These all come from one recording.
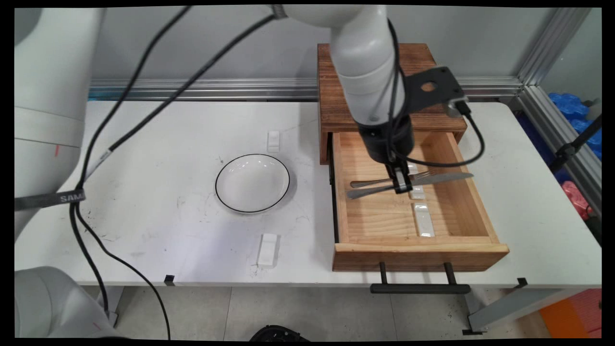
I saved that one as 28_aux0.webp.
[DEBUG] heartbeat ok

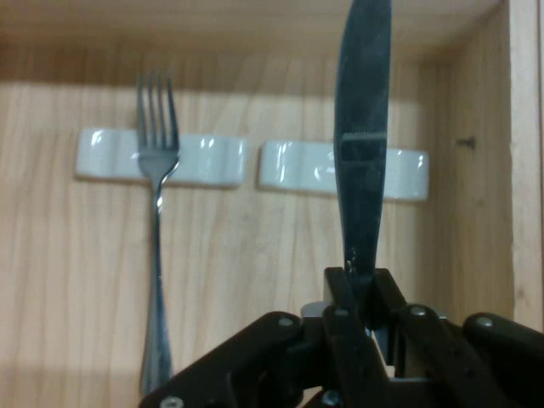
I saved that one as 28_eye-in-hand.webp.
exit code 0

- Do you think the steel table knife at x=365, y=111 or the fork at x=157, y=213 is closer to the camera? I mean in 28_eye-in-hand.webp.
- the steel table knife
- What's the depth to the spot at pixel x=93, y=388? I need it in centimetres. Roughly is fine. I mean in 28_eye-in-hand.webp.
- 32 centimeters
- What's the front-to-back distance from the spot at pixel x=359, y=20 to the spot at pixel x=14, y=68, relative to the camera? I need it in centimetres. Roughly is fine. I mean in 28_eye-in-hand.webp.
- 19 centimeters
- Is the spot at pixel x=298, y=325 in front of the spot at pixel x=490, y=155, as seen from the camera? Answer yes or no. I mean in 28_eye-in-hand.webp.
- yes
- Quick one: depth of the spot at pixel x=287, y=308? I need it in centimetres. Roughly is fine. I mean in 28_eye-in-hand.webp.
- 33 centimeters
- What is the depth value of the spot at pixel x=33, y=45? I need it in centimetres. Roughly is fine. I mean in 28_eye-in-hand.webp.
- 35 centimeters
